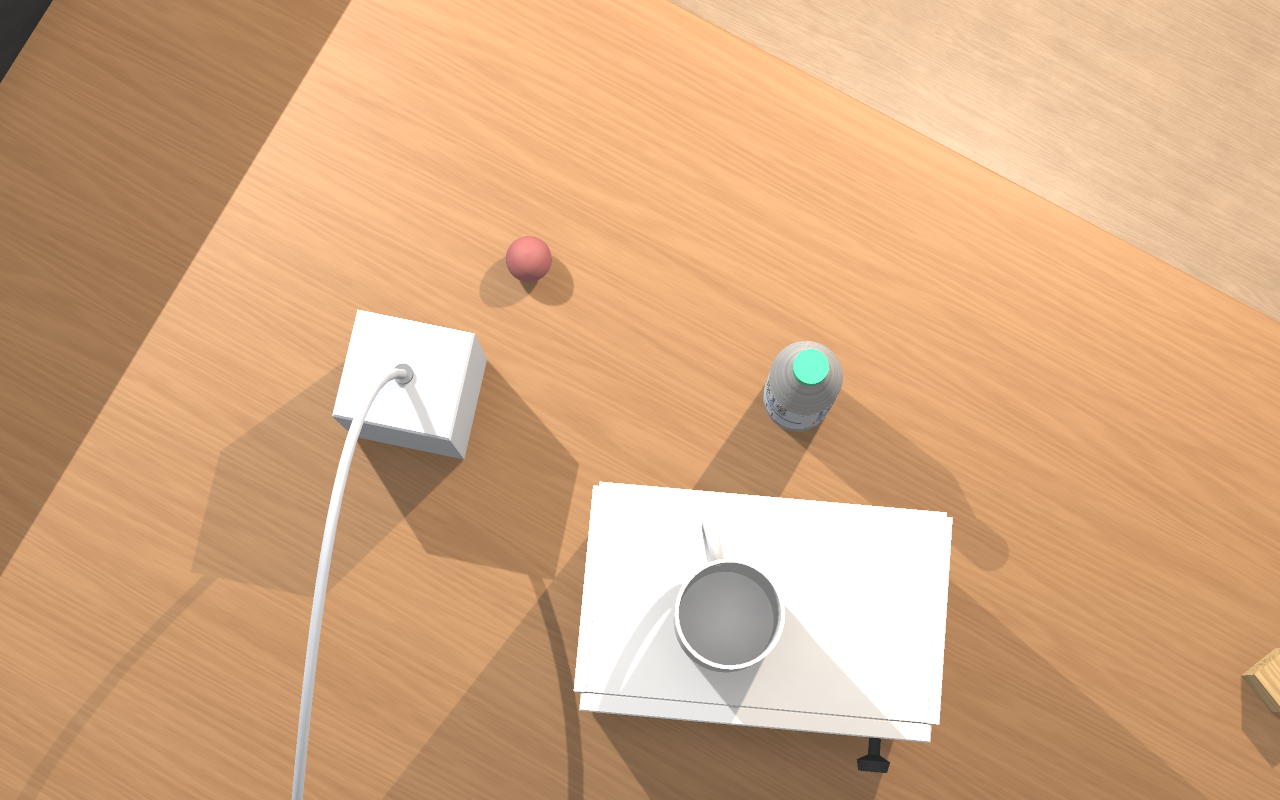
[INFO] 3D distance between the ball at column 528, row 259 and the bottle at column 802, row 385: 0.29 meters
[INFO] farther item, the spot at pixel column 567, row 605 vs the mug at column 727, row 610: The spot at pixel column 567, row 605
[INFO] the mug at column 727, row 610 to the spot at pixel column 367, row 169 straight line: 0.60 meters
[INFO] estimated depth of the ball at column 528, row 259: 1.76 meters
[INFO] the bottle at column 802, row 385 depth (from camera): 1.64 meters
